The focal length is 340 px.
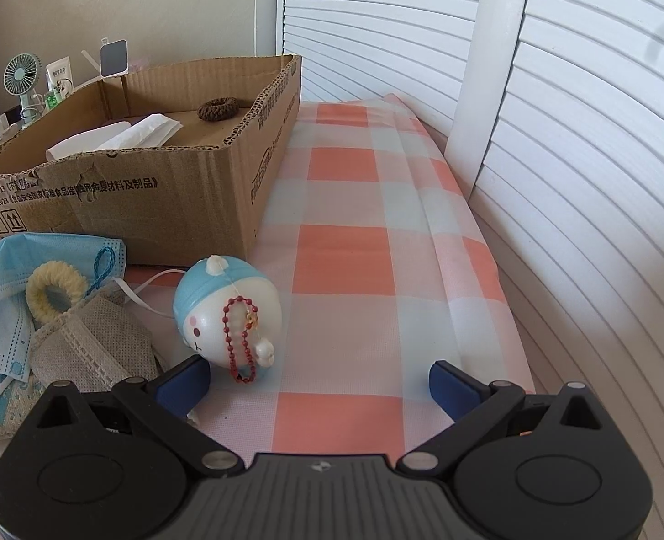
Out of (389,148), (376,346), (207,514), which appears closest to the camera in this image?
(207,514)

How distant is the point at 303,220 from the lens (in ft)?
0.720

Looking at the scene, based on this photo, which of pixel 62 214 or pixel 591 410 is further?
pixel 62 214

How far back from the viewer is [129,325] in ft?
0.432

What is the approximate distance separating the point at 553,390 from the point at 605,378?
0.210ft

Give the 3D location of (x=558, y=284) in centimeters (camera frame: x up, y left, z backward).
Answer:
(-1.0, -18.7, -23.6)

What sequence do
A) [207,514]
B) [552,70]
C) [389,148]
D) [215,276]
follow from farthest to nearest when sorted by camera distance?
[389,148] → [552,70] → [215,276] → [207,514]

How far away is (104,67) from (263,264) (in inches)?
26.75

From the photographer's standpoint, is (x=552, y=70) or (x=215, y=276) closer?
(x=215, y=276)

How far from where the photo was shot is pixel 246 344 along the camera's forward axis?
0.120 m

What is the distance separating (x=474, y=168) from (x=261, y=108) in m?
0.211

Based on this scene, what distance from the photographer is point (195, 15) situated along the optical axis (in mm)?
671

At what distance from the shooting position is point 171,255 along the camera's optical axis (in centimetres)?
17.1

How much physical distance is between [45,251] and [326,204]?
0.595ft

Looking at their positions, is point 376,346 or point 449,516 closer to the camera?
point 449,516

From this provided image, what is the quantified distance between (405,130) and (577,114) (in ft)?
0.623

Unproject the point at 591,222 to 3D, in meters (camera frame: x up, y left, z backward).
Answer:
(0.036, -0.189, -0.194)

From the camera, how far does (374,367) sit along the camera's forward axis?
5.88 inches

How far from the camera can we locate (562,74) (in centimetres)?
17.5

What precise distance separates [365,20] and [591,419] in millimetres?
564

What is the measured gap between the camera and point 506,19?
0.192 meters

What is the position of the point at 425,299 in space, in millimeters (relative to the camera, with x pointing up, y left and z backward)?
(-15, -50, -178)

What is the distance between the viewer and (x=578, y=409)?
0.075 metres
